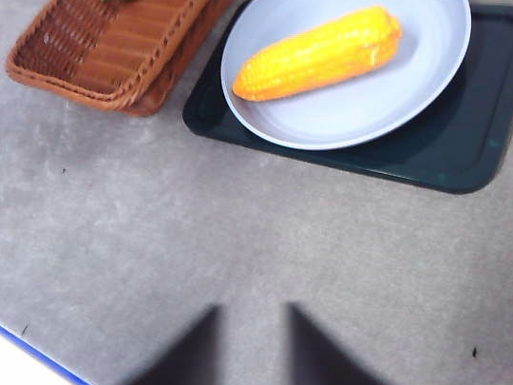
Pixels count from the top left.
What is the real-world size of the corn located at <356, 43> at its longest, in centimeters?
13.7
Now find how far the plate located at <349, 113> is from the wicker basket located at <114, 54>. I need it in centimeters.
29.8
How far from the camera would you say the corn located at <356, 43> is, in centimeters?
31.1
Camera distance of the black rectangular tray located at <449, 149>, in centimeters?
30.4
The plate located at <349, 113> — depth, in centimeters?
34.0
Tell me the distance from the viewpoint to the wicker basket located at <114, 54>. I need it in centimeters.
49.3
